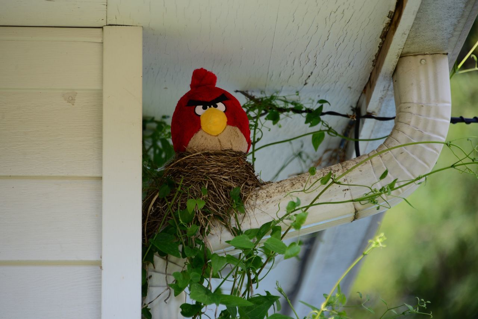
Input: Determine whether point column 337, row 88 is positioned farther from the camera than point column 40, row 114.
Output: Yes.
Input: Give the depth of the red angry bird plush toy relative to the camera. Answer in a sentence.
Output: The estimated depth of the red angry bird plush toy from the camera is 1116 mm.
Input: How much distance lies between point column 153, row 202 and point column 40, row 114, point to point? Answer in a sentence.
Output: The segment joining point column 153, row 202 and point column 40, row 114 has a length of 195 mm.
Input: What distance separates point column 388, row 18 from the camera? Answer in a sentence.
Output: The camera sees point column 388, row 18 at a depth of 1113 mm.
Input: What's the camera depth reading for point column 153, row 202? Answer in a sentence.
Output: The range from the camera to point column 153, row 202 is 1107 mm.
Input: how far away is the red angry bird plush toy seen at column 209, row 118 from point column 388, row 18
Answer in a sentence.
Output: The distance of point column 388, row 18 from the red angry bird plush toy seen at column 209, row 118 is about 288 mm.
